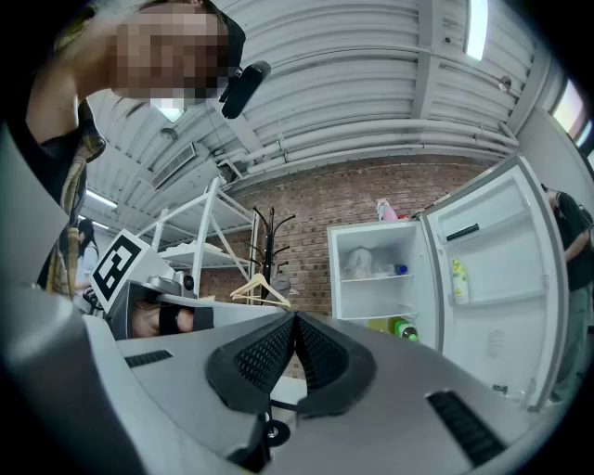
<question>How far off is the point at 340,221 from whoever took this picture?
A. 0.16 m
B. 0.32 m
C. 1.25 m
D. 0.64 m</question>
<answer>C</answer>
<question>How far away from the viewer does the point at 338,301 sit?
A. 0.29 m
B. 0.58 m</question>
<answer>B</answer>
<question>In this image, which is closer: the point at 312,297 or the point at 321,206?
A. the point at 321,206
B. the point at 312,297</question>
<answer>B</answer>
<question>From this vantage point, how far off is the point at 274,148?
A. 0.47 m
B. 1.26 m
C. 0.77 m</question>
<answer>B</answer>
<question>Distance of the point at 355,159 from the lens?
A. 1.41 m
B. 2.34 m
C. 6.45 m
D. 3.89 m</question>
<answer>A</answer>
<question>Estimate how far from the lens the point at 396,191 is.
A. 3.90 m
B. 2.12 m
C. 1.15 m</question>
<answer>C</answer>
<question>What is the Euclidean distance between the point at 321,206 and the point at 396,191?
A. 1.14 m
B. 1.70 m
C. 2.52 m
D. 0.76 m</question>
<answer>D</answer>
